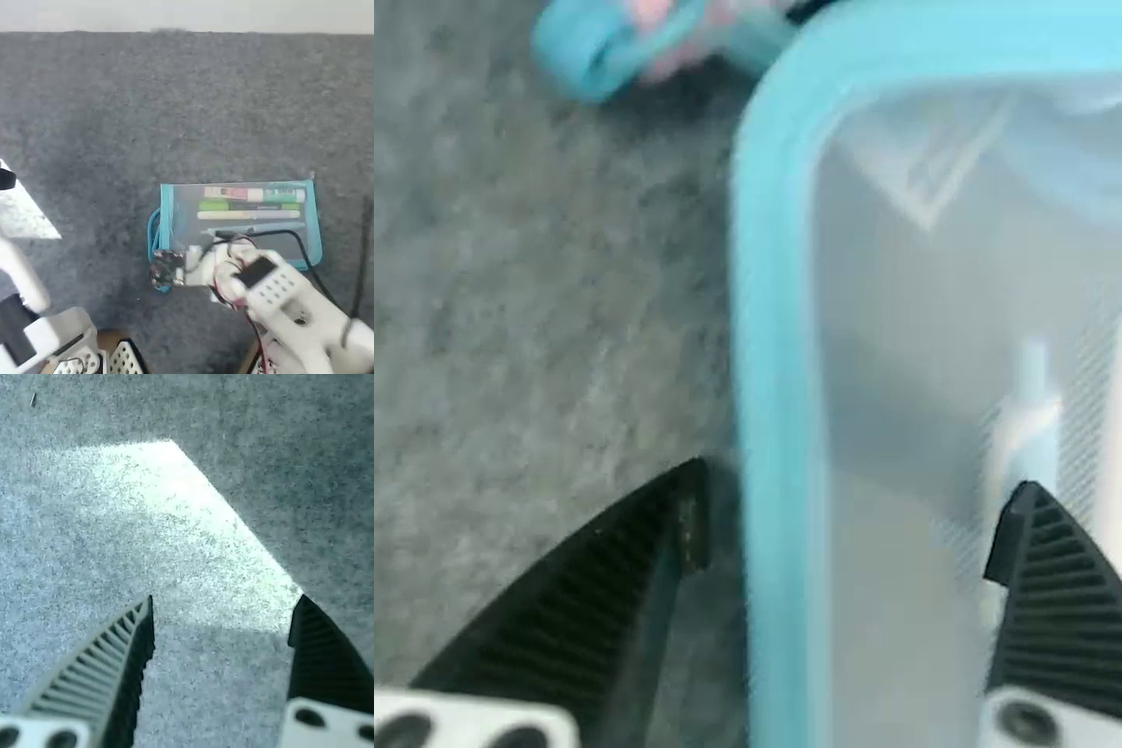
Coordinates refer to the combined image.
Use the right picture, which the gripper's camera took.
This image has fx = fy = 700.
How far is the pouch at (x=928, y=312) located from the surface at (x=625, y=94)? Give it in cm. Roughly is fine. Around 6 cm
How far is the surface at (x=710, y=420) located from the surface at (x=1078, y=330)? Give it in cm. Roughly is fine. Around 7 cm
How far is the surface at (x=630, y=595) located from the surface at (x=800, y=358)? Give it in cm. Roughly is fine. Around 5 cm
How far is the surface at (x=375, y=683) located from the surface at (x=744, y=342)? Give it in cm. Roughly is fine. Around 9 cm
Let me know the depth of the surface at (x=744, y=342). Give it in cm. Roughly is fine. Around 12 cm
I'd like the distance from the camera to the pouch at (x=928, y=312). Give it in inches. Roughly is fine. Around 5 in
